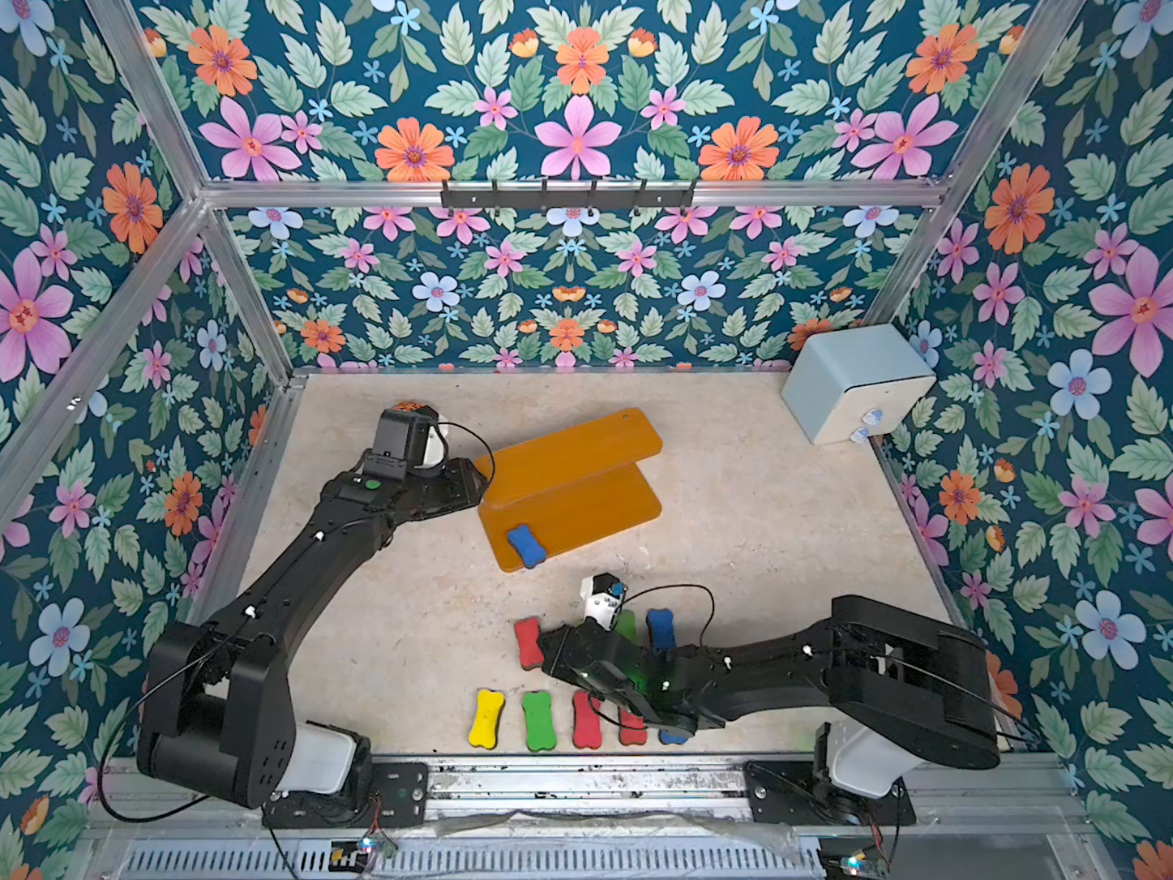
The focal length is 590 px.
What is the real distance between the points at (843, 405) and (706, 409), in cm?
24.4
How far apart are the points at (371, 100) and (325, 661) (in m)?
0.82
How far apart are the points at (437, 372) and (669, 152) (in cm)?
62.1
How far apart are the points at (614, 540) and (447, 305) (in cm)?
54.4
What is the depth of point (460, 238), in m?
1.04
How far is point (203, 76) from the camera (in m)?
0.83
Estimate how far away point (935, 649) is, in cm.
47.2
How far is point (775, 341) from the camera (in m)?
1.22
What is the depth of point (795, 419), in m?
1.15
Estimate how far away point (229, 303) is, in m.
1.09
